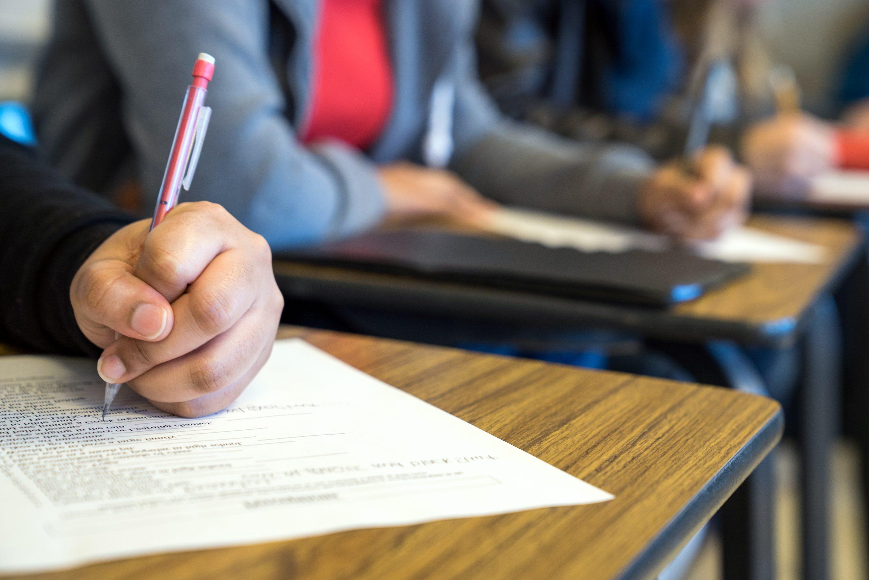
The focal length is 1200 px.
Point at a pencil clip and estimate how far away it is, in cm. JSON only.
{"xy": [196, 145], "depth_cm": 52.9}
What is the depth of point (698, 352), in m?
0.710
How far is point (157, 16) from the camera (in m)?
0.782
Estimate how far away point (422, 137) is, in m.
1.133
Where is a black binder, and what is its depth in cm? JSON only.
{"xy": [528, 265], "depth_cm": 71.0}
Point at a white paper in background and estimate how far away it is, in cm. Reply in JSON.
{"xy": [645, 239], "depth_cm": 96.5}
